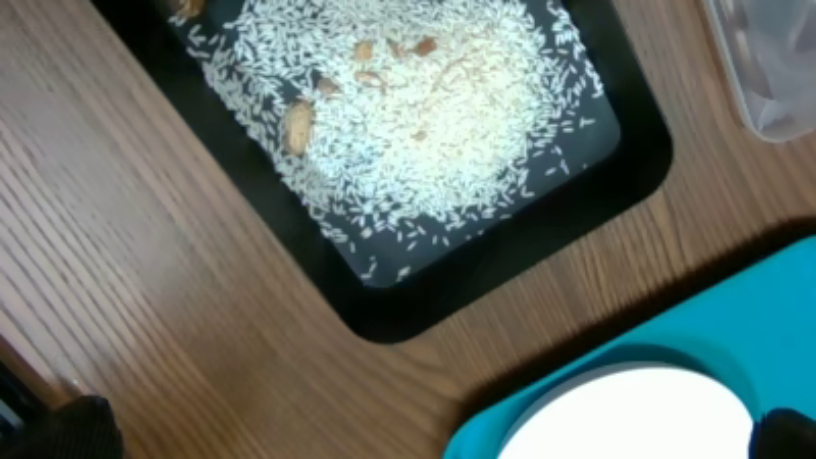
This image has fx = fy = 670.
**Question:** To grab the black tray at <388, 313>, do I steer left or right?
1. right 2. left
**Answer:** 2.

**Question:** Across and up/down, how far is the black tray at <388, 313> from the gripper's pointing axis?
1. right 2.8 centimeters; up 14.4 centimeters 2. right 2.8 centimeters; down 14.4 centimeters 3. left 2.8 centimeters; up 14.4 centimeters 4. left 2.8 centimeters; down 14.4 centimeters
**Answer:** 4.

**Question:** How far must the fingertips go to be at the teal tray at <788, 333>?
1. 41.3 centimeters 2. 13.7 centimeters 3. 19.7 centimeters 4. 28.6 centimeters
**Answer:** 1.

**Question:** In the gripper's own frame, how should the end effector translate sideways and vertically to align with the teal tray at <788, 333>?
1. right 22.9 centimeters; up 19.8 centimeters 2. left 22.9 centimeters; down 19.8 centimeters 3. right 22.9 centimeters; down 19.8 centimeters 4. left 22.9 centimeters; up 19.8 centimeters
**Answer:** 3.

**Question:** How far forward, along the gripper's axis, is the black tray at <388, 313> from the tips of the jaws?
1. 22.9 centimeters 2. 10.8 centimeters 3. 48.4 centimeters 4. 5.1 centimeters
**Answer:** 1.

